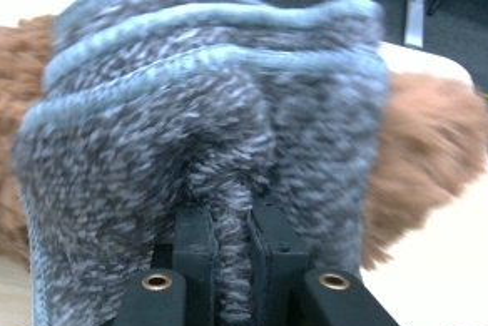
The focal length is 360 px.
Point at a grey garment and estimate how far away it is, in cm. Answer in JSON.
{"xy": [211, 106], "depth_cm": 10.0}
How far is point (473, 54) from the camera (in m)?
1.529
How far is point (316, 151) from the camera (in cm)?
8.9
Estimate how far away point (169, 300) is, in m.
0.065
